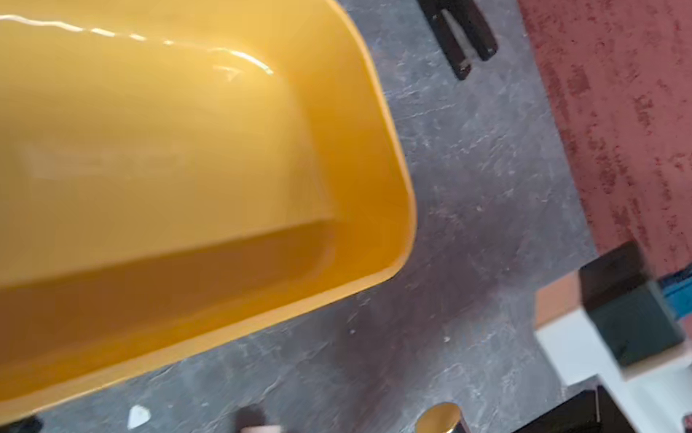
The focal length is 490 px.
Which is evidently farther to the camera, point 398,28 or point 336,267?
point 398,28

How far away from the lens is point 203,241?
0.275 meters

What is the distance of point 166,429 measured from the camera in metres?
0.240

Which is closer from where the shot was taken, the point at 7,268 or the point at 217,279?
the point at 7,268

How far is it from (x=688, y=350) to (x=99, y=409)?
0.761 feet

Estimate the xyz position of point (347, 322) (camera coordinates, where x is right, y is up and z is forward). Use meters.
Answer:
(0.004, -0.065, 0.322)

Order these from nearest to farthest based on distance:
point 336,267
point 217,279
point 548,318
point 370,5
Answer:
point 548,318, point 217,279, point 336,267, point 370,5

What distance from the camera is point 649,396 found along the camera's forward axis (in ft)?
0.492

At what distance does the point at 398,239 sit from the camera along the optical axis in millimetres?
285

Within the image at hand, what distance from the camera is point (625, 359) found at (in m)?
0.152

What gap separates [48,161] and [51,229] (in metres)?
0.028

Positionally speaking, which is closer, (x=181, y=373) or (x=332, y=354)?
(x=181, y=373)

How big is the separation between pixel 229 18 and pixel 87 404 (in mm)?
193

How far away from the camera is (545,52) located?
28.58 inches

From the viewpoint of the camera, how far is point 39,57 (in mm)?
256

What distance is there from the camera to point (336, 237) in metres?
0.325

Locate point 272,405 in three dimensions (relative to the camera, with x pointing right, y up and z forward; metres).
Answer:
(-0.037, -0.095, 0.273)

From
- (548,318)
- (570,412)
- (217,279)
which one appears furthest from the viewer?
(217,279)

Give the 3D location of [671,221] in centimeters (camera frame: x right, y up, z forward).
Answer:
(47.0, -0.4, 62.5)

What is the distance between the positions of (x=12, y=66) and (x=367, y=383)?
225 millimetres

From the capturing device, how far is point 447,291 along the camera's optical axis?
1.305ft

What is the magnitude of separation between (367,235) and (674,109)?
55.1 cm

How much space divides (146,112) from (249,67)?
0.237 feet
